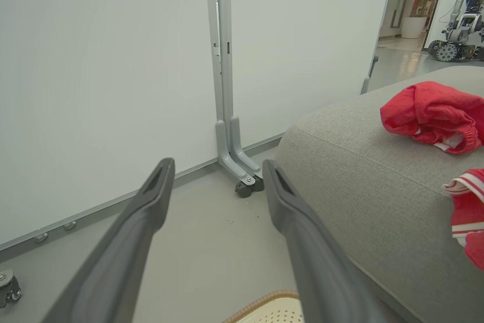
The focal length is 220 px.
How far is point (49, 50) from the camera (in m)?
0.49
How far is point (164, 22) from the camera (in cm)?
59.4
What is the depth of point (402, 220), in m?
0.35
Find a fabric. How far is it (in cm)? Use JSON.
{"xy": [366, 174], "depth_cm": 39.8}
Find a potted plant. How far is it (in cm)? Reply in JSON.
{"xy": [414, 23], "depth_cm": 380.0}
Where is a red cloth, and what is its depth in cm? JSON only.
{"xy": [446, 117], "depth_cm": 32.8}
